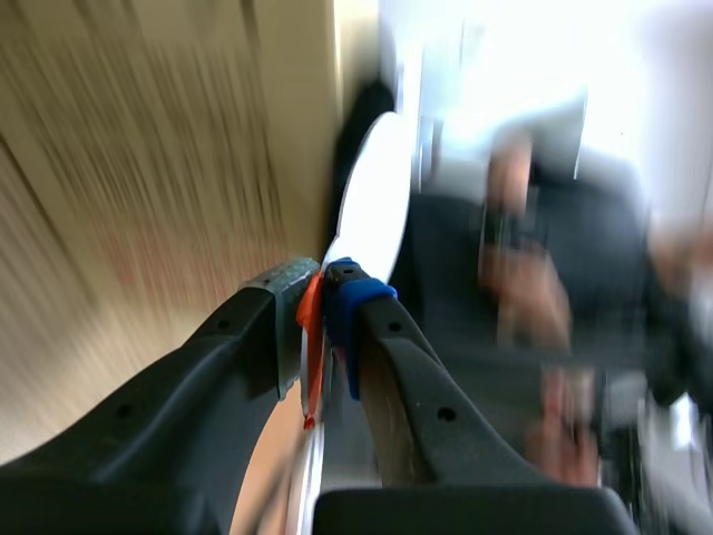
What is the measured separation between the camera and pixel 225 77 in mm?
108

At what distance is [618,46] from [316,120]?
2169mm

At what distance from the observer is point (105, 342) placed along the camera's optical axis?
7.47 inches

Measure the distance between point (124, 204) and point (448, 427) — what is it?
0.131 m

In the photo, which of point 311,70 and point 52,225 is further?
point 52,225

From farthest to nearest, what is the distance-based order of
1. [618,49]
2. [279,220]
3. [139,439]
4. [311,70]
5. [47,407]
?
[618,49] → [47,407] → [279,220] → [311,70] → [139,439]

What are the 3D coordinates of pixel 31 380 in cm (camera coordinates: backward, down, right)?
(-15.2, 4.1, -11.8)

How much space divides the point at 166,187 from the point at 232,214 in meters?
0.022

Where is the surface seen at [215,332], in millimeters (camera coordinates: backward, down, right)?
(-82, 13, -28)

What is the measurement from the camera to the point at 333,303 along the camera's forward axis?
0.342ft

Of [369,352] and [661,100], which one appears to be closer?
[369,352]

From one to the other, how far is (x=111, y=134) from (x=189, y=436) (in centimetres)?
9.9

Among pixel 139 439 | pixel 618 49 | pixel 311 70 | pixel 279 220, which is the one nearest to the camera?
pixel 139 439

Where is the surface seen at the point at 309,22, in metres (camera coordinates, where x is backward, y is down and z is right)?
(-0.097, -0.054, -0.012)

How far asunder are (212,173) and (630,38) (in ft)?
7.172

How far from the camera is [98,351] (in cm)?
18.6

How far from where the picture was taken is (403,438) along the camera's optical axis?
2.54 inches

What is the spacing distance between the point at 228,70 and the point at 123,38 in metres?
0.027

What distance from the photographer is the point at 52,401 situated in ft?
0.535

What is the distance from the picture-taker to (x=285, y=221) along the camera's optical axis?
5.38 inches

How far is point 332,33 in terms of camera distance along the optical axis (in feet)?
0.324

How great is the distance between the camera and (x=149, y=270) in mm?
165

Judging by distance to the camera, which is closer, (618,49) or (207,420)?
(207,420)
